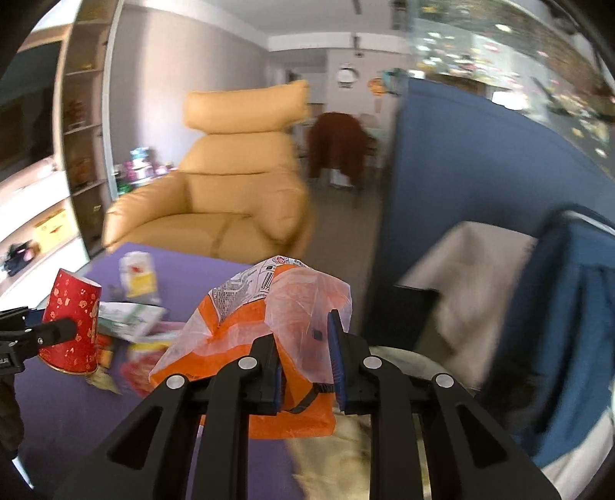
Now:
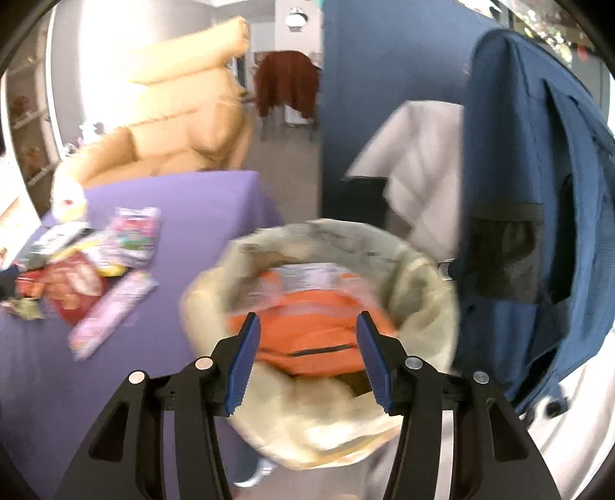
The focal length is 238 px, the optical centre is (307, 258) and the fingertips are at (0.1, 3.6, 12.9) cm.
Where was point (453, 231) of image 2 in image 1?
[484, 368]
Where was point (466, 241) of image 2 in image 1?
[490, 381]
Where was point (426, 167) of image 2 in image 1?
[474, 301]
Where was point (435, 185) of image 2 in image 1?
[479, 325]
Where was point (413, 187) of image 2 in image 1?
[460, 315]
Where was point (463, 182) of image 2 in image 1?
[500, 335]
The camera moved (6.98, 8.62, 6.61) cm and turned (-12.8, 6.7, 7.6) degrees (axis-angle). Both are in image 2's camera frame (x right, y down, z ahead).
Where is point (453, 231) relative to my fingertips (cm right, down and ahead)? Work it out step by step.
Same point in image 1: (484, 368)
Lens distortion: too large to triangulate
Depth ~ 20.5 cm
Right of the camera ~ 14.6 cm
Down from the camera ~ -2.7 cm
From the fingertips = (right, down, depth) - fingertips = (14.6, -2.7, 20.5) - (0.1, 3.6, 12.9) = (14.5, -6.3, 7.6) cm
If I closed now, would that point be between the fingertips? no
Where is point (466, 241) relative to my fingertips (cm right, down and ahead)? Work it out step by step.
Same point in image 1: (490, 381)
Lens distortion: too large to triangulate
Depth ~ 18.9 cm
Right of the camera ~ 15.0 cm
Down from the camera ~ -1.7 cm
From the fingertips = (right, down, depth) - fingertips = (15.0, -1.7, 18.9) - (0.1, 3.6, 12.9) = (14.9, -5.3, 6.0) cm
If I closed now, would that point be between the fingertips? no
